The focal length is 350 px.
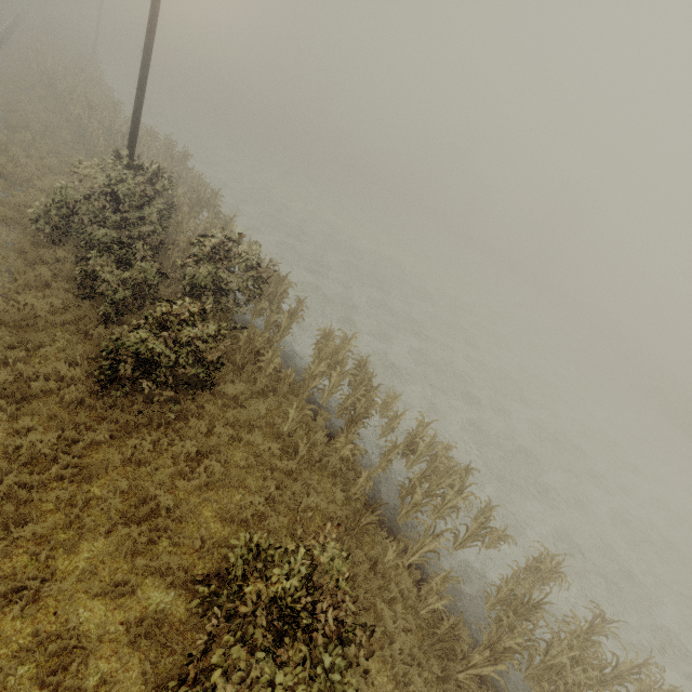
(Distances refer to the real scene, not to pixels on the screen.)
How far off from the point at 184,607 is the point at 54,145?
2261 cm

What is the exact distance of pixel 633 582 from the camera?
12312 millimetres

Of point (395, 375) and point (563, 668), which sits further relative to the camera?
point (395, 375)

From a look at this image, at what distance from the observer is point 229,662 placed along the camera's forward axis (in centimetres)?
430

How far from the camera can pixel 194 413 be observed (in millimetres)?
9141

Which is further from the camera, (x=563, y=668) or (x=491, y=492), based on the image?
(x=491, y=492)

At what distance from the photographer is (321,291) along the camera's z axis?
19625mm

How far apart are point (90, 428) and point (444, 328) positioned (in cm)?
2077

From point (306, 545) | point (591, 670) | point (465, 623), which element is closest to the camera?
point (306, 545)

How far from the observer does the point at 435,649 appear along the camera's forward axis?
7035 millimetres

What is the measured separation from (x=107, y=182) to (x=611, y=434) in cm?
2998

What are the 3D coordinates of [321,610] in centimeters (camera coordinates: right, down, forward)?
(-35, 377, 493)

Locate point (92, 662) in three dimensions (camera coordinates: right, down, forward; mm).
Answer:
(-3664, 4570, 5000)

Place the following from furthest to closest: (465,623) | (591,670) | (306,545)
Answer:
(465,623)
(591,670)
(306,545)

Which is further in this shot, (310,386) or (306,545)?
(310,386)

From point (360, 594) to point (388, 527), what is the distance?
2.45 m

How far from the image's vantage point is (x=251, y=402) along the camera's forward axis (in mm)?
10117

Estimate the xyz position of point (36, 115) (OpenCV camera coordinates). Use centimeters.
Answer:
(-1740, -1297, 1944)

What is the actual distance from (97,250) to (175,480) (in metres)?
7.40

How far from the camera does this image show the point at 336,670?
420cm

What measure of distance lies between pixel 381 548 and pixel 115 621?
5.27 m

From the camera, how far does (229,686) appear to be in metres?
4.05

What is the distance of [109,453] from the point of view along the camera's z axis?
7109 mm
